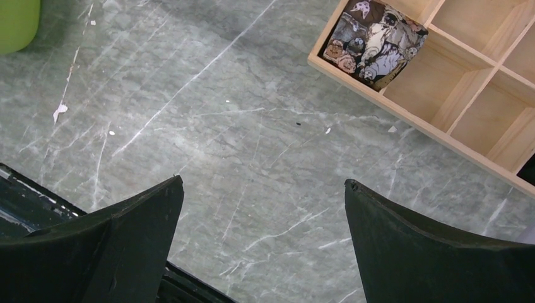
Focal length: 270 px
<question>How much lateral travel brings the tool tip in line with the wooden divided box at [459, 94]?
[A] left by 20.1 cm
[B] right by 20.1 cm</question>
<answer>[B]</answer>
<question>How far ahead of the fingertips is the wooden divided box, measured along the gripper's pointing direction?
[A] 14.6 cm
[B] 9.9 cm</question>
<answer>[A]</answer>
